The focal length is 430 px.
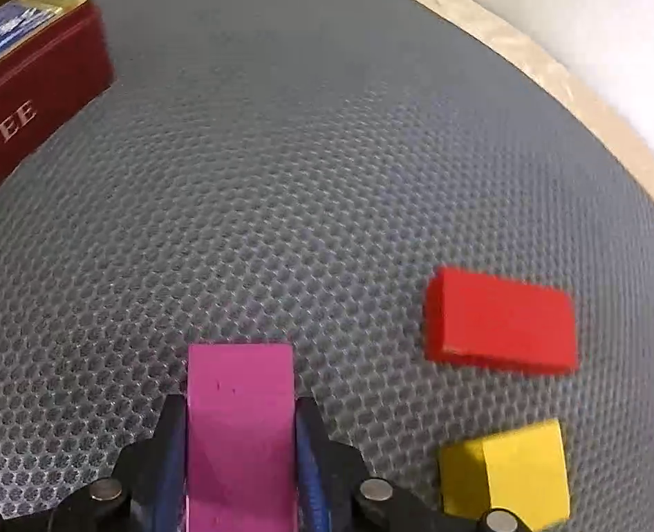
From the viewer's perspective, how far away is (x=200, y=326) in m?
0.126

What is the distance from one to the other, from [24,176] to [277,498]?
0.152 meters

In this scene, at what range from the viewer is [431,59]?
21.7cm

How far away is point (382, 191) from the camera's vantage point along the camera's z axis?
16.3 centimetres

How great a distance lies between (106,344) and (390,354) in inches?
3.57

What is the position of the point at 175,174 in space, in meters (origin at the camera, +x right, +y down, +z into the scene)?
(-0.056, -0.035, 0.151)

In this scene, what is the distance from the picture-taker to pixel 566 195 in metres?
0.190

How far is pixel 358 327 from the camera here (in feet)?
0.447

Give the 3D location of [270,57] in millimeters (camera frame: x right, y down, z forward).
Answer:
(-24, -104, 192)

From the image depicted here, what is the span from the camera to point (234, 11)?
21.0 centimetres

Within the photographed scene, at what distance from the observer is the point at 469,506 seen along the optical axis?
0.109 metres

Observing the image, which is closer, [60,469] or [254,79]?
[60,469]

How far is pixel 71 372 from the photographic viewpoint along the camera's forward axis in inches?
4.34

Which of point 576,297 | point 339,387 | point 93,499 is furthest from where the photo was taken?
point 576,297

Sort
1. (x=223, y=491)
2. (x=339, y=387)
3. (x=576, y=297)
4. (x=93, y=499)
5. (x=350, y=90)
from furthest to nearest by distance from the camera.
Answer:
(x=350, y=90), (x=576, y=297), (x=339, y=387), (x=223, y=491), (x=93, y=499)

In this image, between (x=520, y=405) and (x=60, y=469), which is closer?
(x=60, y=469)

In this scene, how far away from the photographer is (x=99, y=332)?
120 mm

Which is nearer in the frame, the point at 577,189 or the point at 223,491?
the point at 223,491

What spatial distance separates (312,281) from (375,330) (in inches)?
1.03

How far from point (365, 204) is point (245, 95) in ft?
0.242

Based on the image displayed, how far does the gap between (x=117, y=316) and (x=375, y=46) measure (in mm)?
190

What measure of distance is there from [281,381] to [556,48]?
12.70 inches

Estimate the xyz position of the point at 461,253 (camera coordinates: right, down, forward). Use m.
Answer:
(0.052, -0.005, 0.158)
